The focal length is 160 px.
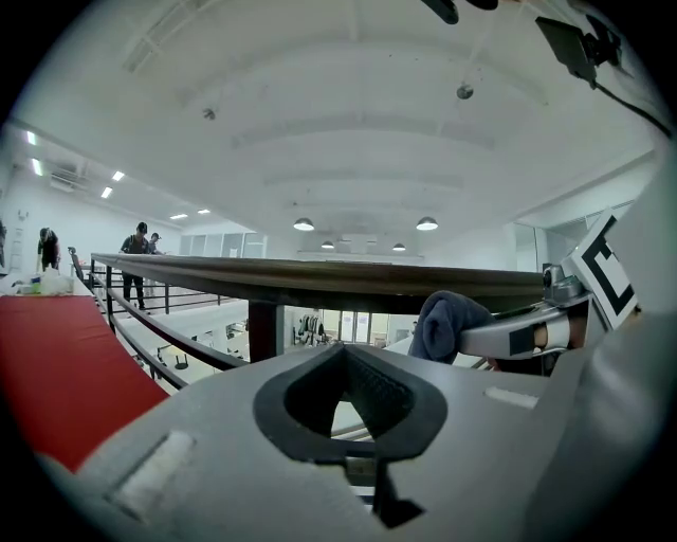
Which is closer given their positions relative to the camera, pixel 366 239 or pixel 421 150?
pixel 421 150

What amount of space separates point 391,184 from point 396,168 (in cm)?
58.0

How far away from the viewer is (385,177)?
12.396ft

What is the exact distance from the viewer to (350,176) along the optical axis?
3.897 m

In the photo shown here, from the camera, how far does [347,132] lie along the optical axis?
255.8 cm

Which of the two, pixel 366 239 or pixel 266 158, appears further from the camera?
pixel 366 239

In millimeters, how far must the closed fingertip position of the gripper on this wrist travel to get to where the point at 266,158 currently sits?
4369

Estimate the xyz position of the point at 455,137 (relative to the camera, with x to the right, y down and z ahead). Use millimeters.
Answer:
(2169, -2430, 2146)

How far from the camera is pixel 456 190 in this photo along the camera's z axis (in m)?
3.599

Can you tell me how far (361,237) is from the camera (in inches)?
256.69

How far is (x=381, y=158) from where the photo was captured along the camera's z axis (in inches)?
124.84

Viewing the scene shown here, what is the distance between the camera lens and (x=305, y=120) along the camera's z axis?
2.270 m

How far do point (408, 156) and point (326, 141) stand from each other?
180.1 centimetres

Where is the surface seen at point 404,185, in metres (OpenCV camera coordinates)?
(1.747, -2.177, 3.952)

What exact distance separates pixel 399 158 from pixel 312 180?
228.4 centimetres

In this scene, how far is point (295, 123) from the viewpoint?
2322mm

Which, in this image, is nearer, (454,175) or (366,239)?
(454,175)

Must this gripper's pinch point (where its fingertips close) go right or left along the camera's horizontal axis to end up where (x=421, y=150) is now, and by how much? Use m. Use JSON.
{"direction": "right", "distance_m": 1.699}

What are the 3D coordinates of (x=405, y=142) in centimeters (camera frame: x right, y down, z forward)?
(129.9, -246.2, 261.3)

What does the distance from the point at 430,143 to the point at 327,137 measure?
80.98 inches

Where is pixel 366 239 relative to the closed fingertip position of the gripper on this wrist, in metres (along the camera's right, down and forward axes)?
(1.070, -1.123, 6.449)

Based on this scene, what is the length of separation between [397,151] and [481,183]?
2.164 meters

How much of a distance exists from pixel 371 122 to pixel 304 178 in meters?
2.317

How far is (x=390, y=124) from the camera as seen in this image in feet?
7.403
